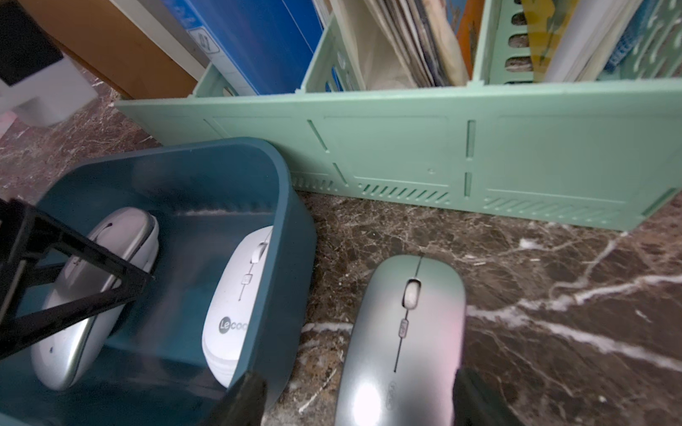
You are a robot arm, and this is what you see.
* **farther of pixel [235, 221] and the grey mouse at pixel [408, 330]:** Pixel [235, 221].
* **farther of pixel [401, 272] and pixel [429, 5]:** Pixel [401, 272].
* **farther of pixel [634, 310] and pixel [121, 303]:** Pixel [121, 303].
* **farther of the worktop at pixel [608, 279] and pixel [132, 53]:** Pixel [132, 53].
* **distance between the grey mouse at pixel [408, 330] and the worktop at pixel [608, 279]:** 10.7 cm.
